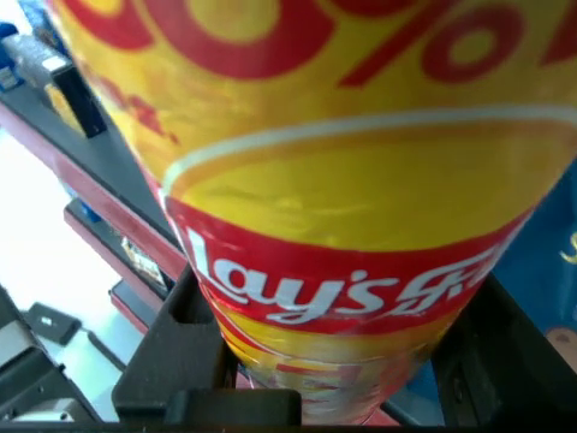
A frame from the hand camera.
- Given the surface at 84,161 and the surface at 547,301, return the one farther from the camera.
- Of the pair the surface at 84,161 and the surface at 547,301, the one farther out is the surface at 84,161.
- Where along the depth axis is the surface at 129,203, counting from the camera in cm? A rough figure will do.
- The depth of the surface at 129,203 is 48cm.
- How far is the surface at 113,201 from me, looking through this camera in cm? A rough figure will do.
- Measured from the camera, the surface at 113,201 is 49cm away.
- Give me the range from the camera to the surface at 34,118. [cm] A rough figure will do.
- Relative to the camera, the surface at 34,118 sits at a depth of 60cm.
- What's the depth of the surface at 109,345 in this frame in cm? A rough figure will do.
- The surface at 109,345 appears at a camera distance of 139cm.
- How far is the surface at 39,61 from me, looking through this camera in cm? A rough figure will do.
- From the look of it, the surface at 39,61 is 50cm from the camera.
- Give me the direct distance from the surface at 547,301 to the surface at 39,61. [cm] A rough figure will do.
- A string stretched from the surface at 547,301 to the surface at 39,61 would measure 59cm.
